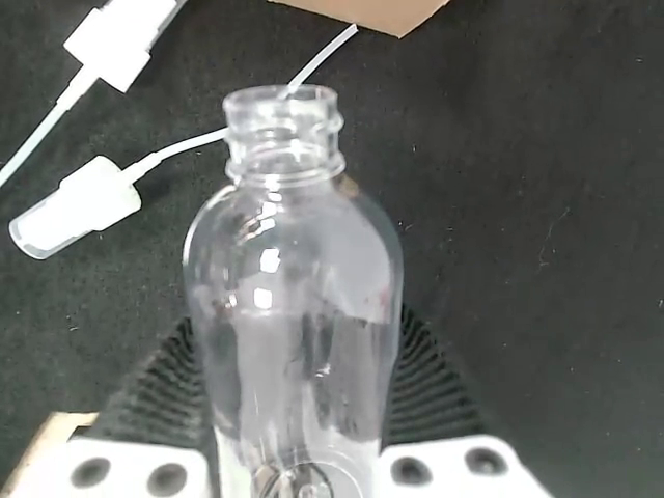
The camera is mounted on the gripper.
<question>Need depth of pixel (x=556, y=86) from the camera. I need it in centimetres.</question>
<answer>19.8 centimetres</answer>
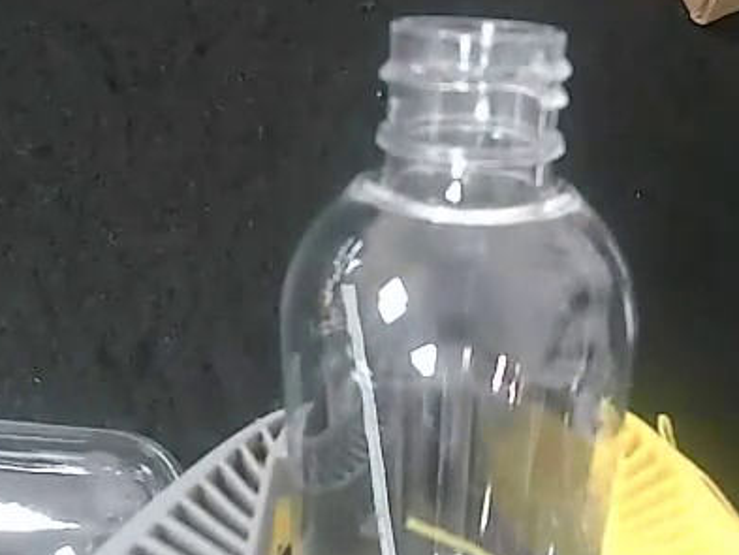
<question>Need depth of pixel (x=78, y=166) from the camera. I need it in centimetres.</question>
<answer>25.9 centimetres</answer>
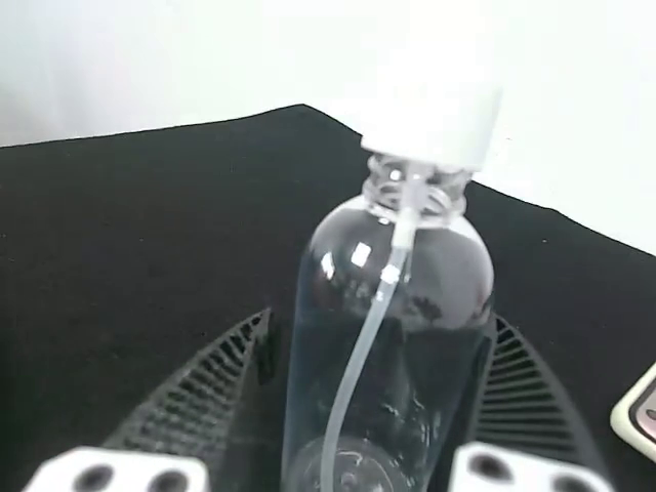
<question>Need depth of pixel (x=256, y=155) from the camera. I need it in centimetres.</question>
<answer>33.1 centimetres</answer>
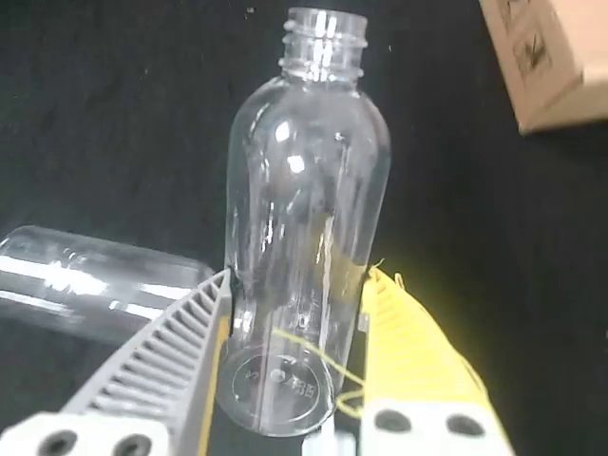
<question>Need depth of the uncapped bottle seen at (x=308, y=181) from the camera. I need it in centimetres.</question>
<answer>10.6 centimetres</answer>
